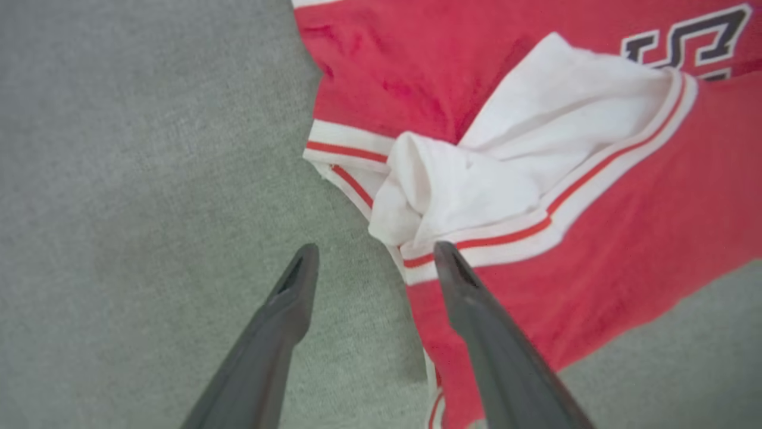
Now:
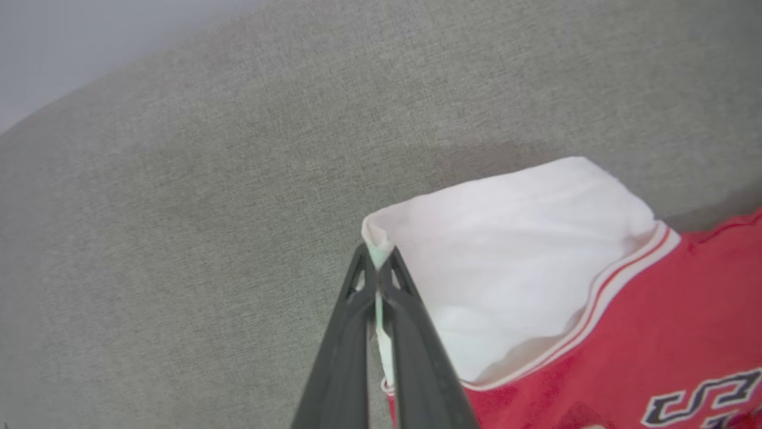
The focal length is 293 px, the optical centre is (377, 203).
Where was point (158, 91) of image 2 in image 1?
out of view
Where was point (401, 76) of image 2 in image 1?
out of view
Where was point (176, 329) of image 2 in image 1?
[111, 183]
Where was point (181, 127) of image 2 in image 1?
out of view
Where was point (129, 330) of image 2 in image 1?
[57, 192]
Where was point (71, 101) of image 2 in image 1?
out of view
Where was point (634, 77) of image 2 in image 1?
out of view
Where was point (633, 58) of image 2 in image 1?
out of view
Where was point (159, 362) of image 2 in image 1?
[91, 226]
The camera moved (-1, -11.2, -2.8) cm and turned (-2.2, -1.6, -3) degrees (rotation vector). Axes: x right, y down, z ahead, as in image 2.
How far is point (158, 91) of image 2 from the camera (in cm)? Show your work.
Match in image 1: out of view, so can't triangulate
Depth by eye ≈ 20.5 cm
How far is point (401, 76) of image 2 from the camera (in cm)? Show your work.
Match in image 1: out of view, so can't triangulate
Depth by eye ≈ 19.7 cm
